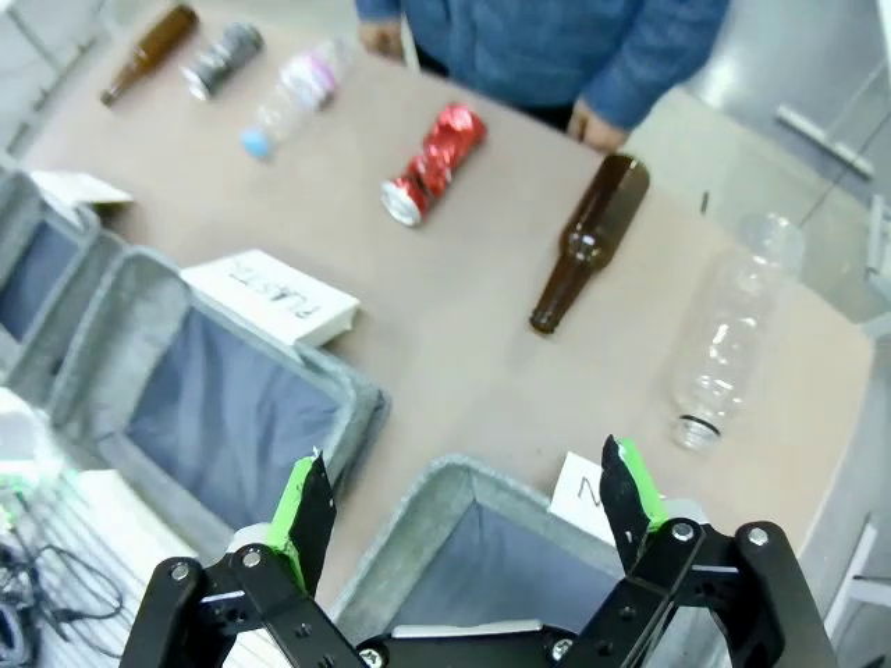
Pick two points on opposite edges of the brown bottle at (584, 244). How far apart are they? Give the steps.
True size ~ 5.0 cm
Opposite edges: (563, 232), (611, 259)
Size in pixels = sqrt((611 - 563)**2 + (259 - 232)**2) = 55 px
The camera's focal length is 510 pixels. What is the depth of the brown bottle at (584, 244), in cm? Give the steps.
Depth = focal length * true size / size in pixels = 510 * 5.0 / 55 = 46.4 cm
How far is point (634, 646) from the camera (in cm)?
7.3
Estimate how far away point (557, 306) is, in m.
0.43
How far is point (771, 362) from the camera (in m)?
0.45
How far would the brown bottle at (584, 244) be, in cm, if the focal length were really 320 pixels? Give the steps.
Depth = focal length * true size / size in pixels = 320 * 5.0 / 55 = 29.1 cm
